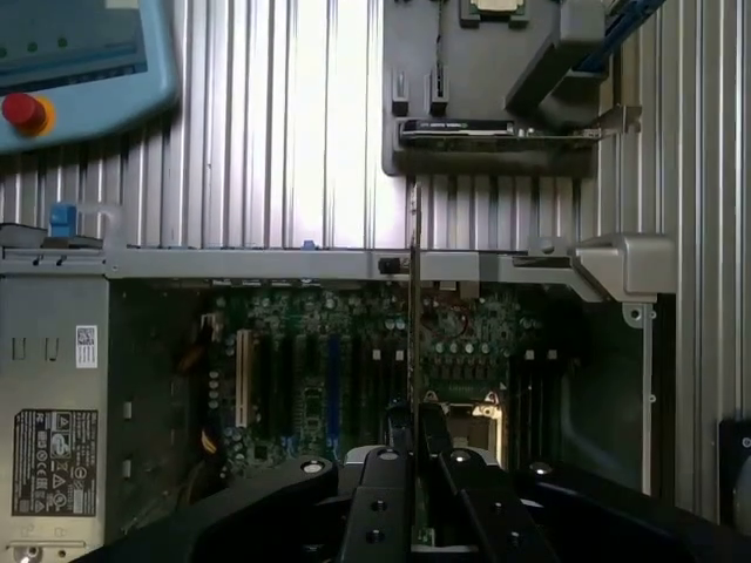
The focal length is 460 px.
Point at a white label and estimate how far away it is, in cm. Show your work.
Location: (87, 343)
Edges: (86, 326), (86, 367)
Span in pixels = 367 - 326 = 41 px
True span: about 2.5 cm
Depth = focal length * true span / span in pixels = 460 * 2.5 / 41 = 28.0 cm
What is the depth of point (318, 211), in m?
0.443
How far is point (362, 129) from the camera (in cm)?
44.5
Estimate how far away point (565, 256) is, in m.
0.291
